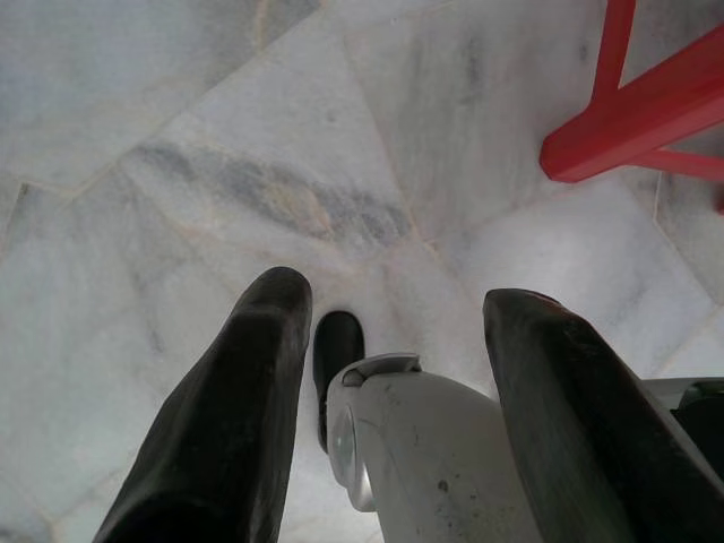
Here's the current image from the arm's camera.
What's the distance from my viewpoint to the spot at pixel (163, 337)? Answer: 24.9 in
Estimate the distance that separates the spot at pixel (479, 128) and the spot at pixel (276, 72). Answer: 11.7 in
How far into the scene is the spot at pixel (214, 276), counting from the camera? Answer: 25.0 in
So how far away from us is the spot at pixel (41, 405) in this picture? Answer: 24.4 in
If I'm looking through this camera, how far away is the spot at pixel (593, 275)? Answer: 26.8 in
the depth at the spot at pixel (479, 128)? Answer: 26.1 in
